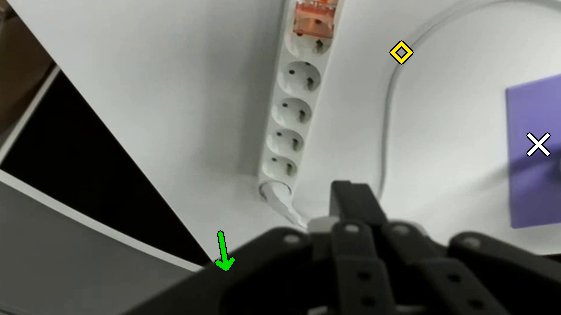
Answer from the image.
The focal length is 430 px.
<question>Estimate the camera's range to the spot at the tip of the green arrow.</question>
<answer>105 mm.</answer>
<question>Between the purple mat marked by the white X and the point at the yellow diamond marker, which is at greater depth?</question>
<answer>The purple mat marked by the white X.</answer>
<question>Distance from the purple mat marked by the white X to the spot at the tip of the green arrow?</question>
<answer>500 mm.</answer>
